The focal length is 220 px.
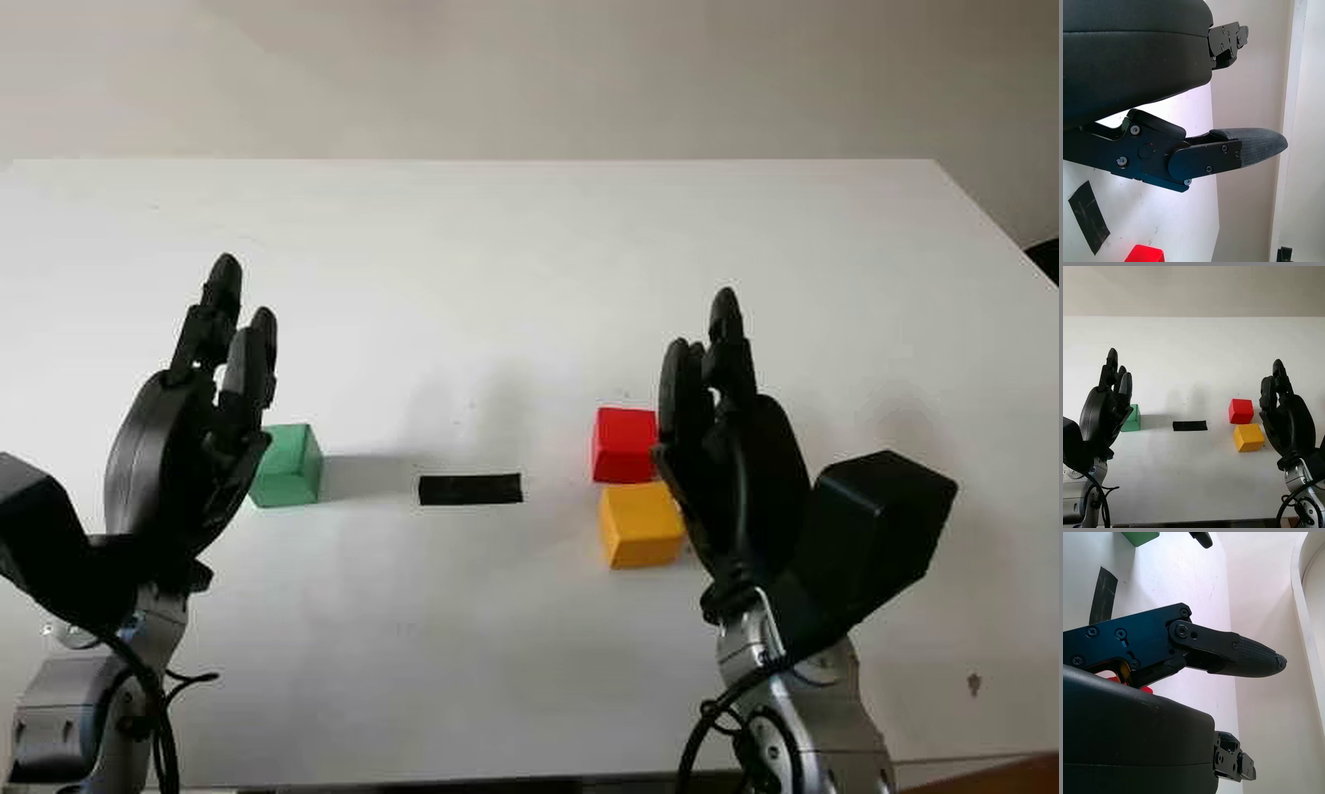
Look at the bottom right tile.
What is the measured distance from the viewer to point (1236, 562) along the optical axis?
99.0 centimetres

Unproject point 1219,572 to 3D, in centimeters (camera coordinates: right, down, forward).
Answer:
(9.4, -32.8, 77.5)

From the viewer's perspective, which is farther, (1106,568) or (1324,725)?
(1324,725)

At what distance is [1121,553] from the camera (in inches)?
12.26

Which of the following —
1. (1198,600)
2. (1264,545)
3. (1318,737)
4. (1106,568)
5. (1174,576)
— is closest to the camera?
(1106,568)

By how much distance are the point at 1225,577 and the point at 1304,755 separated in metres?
0.681

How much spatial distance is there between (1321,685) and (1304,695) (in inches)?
3.77

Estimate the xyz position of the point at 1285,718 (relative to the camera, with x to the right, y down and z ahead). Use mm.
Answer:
(300, 181, 693)

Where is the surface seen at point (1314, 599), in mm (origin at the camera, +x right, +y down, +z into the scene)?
(522, -274, 912)

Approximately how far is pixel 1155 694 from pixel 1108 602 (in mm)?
147

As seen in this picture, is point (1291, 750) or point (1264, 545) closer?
point (1291, 750)

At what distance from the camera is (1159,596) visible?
0.390 m

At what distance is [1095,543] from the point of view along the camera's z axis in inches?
10.56

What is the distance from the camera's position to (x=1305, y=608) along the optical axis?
717mm

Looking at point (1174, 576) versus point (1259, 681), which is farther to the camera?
point (1259, 681)

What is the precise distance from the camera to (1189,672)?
1.476ft

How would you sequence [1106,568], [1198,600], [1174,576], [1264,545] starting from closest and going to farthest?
[1106,568] < [1174,576] < [1198,600] < [1264,545]

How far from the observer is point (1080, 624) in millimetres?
232

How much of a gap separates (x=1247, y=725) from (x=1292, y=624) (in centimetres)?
42.2

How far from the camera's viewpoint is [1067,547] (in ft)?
0.759

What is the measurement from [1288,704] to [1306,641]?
21.4 cm

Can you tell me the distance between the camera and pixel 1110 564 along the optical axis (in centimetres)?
28.7

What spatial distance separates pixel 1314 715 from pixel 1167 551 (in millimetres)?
632
